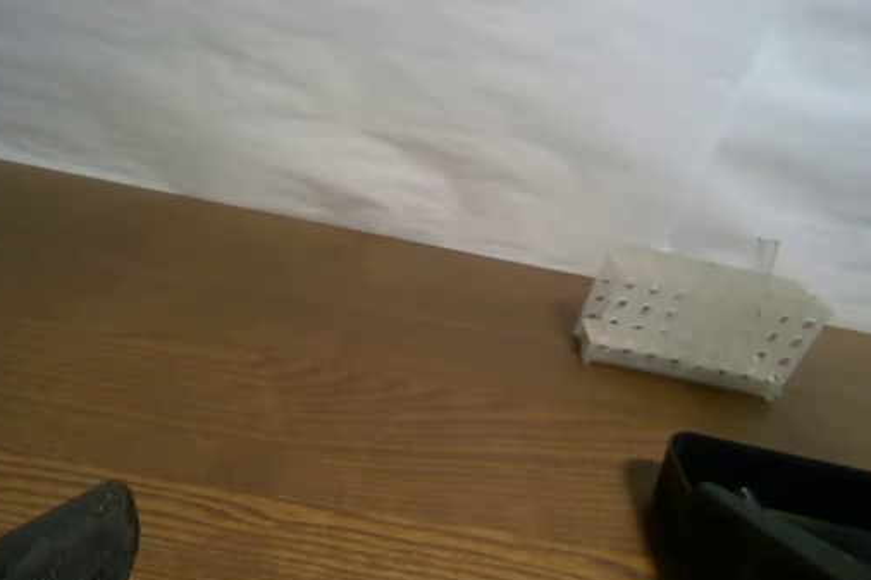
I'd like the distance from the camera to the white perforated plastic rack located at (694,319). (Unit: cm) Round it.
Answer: 46 centimeters
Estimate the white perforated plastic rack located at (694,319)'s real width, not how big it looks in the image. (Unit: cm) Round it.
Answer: 10 centimeters
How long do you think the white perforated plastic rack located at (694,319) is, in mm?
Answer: 183 millimeters
